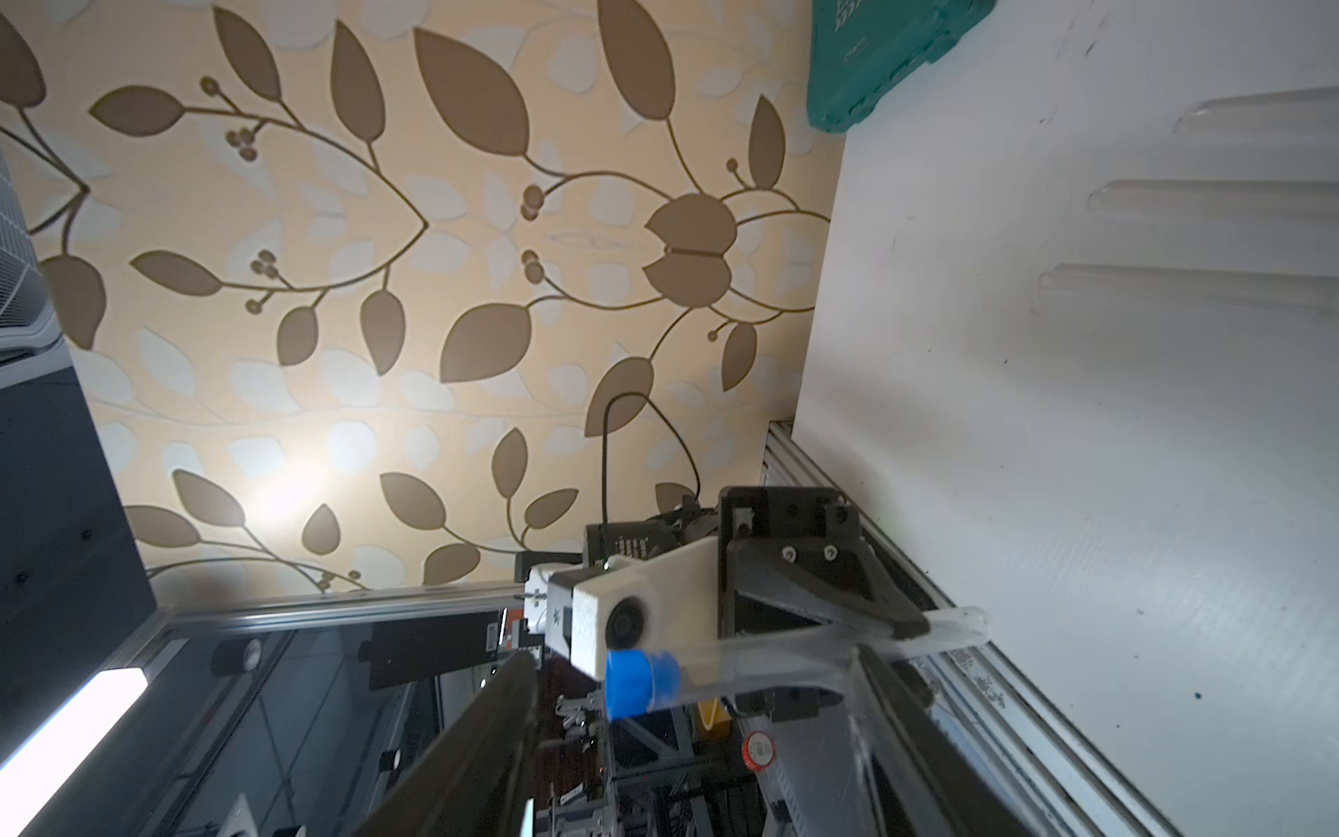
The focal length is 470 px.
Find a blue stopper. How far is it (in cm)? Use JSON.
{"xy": [639, 675], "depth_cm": 13.8}
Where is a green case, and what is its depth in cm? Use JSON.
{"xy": [876, 39], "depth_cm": 47.2}
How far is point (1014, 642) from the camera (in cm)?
37.8
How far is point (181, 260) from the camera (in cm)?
57.3
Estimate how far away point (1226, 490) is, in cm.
25.8
